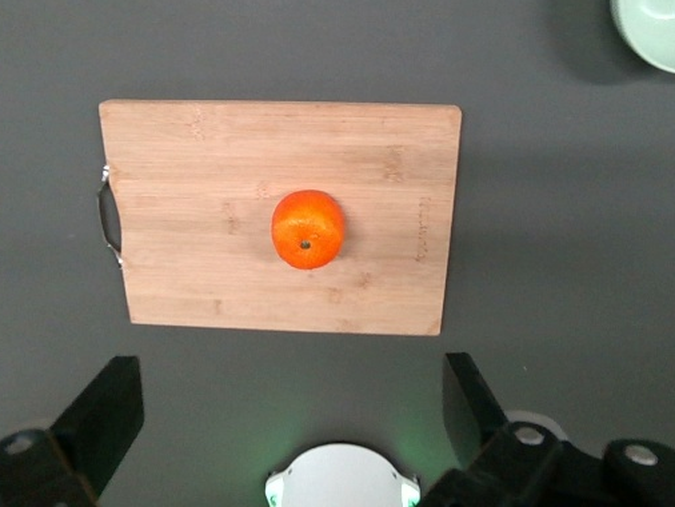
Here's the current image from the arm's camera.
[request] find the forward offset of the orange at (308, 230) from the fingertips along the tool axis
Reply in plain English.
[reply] Looking down the gripper's axis, the fingertips are behind the orange at (308, 230) by 28.2 cm.
